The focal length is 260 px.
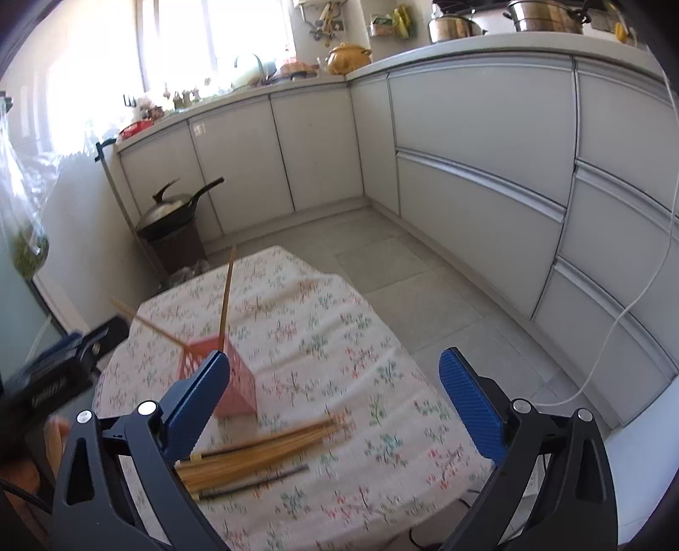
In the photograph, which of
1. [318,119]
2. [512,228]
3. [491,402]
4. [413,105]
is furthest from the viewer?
[318,119]

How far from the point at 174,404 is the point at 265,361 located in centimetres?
34.4

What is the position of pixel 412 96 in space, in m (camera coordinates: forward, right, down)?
(0.685, 0.259, -0.616)

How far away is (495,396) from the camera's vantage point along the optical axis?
0.232 ft

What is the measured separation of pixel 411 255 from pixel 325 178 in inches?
24.82

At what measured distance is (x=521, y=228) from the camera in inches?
20.03

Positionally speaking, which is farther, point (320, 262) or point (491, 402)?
point (320, 262)

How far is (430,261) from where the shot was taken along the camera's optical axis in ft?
3.235

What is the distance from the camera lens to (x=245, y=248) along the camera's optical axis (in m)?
1.309

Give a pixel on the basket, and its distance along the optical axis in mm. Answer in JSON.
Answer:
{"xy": [238, 394], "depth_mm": 293}

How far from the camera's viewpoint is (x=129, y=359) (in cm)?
42.7

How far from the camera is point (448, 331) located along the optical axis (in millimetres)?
703

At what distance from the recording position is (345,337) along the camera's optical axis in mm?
413

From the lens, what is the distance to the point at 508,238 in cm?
56.5

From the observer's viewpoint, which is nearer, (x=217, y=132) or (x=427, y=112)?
(x=427, y=112)

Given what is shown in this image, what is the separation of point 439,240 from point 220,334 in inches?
32.47

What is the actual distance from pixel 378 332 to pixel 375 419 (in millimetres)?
148

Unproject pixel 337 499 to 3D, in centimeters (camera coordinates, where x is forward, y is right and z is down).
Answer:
(21.7, 0.3, 24.5)
